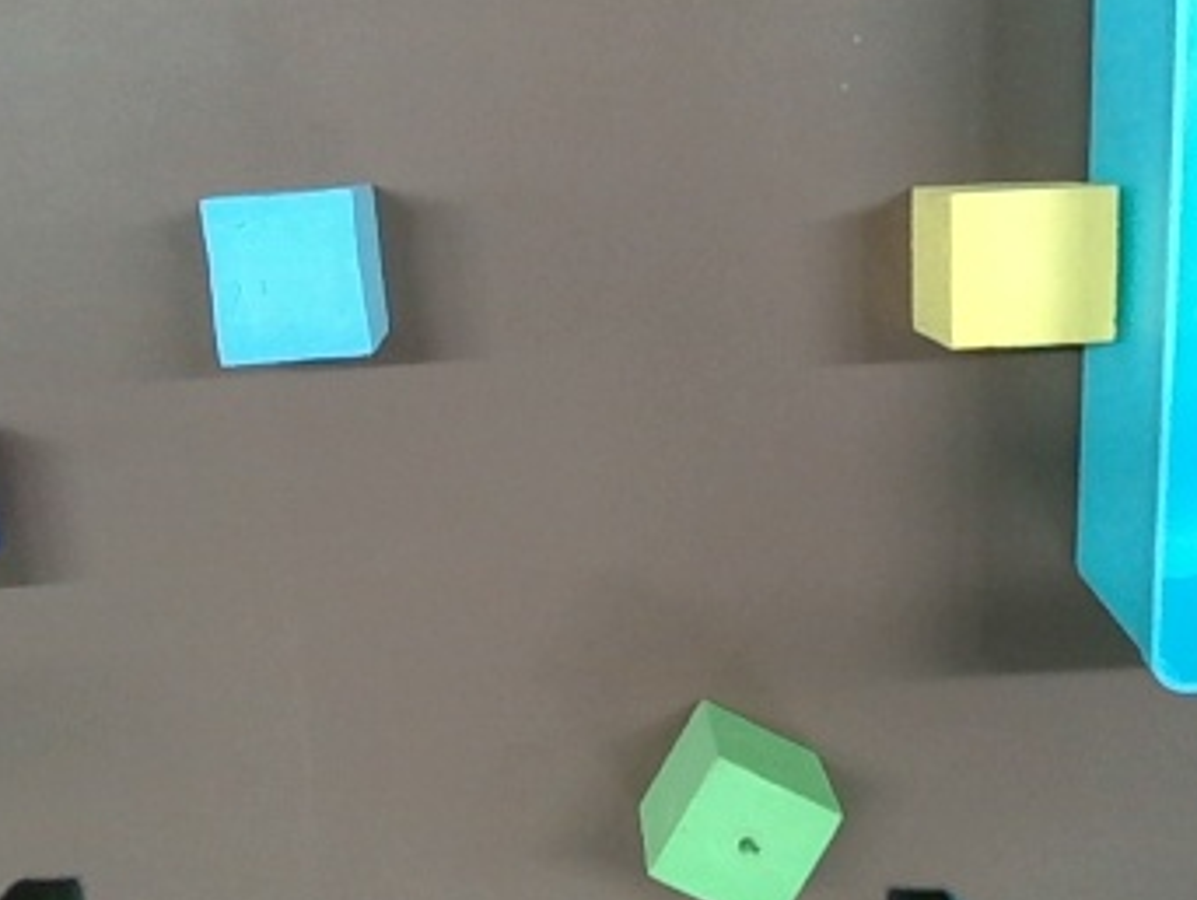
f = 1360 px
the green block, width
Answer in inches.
2.9
